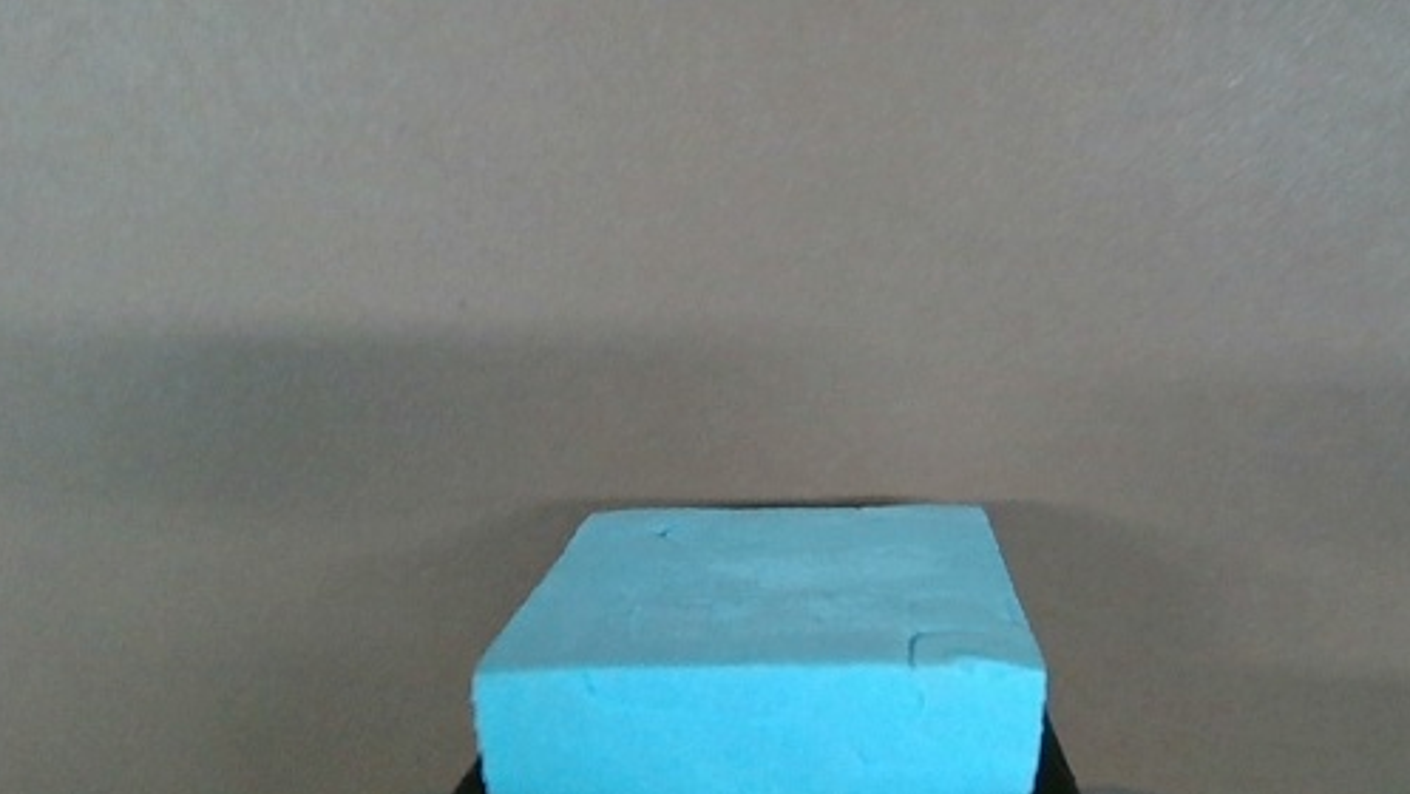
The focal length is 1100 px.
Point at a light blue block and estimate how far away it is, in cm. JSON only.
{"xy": [764, 718], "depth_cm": 11.5}
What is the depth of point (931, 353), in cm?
19.1
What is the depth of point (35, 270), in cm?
19.5
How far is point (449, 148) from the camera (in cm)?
19.1
